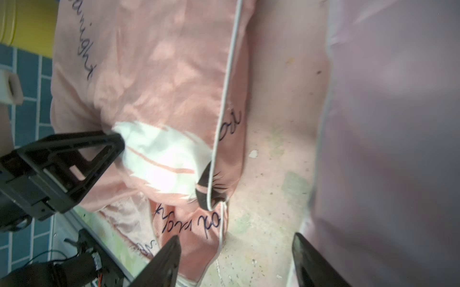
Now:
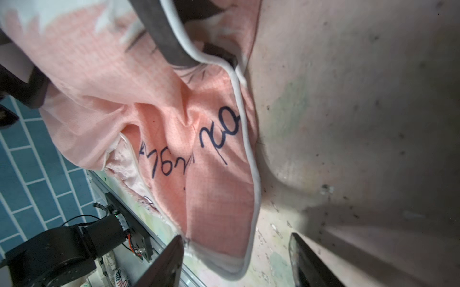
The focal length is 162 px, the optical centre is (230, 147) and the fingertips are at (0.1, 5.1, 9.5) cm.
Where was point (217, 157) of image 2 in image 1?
[203, 233]
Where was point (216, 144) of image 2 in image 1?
[206, 227]
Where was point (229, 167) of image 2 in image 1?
[208, 240]
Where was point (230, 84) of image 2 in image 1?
[220, 208]
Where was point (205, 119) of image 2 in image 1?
[203, 213]
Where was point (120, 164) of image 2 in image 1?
[117, 211]
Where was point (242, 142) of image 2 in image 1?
[219, 232]
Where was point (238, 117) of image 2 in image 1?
[219, 219]
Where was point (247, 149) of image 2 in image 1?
[222, 236]
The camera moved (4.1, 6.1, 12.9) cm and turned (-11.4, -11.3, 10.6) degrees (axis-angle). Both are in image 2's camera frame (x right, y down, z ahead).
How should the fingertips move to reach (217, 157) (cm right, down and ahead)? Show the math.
In image 1: (203, 233)
Lens distortion: small, but non-square pixels can throw off triangulation
Depth ≈ 10.4 cm
Right of the camera = (x − centre x) × depth ÷ focal length = (217 − 230) × 10.4 ÷ 162 = -0.8 cm
Down from the camera = (y − centre y) × depth ÷ focal length = (157 − 147) × 10.4 ÷ 162 = 0.6 cm
Offset = (right, down, depth) − fingertips = (-0.8, 0.6, 10.4) − (0.1, 5.1, 9.5) = (-0.9, -4.5, 0.9) cm
Between the fingers? no
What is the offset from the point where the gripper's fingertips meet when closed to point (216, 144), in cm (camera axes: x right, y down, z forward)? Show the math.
In image 1: (206, 227)
Lens distortion: small, but non-square pixels can throw off triangulation
Depth ≈ 10.4 cm
Right of the camera = (x − centre x) × depth ÷ focal length = (216 − 230) × 10.4 ÷ 162 = -0.9 cm
Down from the camera = (y − centre y) × depth ÷ focal length = (144 − 147) × 10.4 ÷ 162 = -0.2 cm
Offset = (right, down, depth) − fingertips = (-0.9, -0.2, 10.4) − (0.1, 5.1, 9.5) = (-1.0, -5.3, 0.9) cm
Between the fingers? no
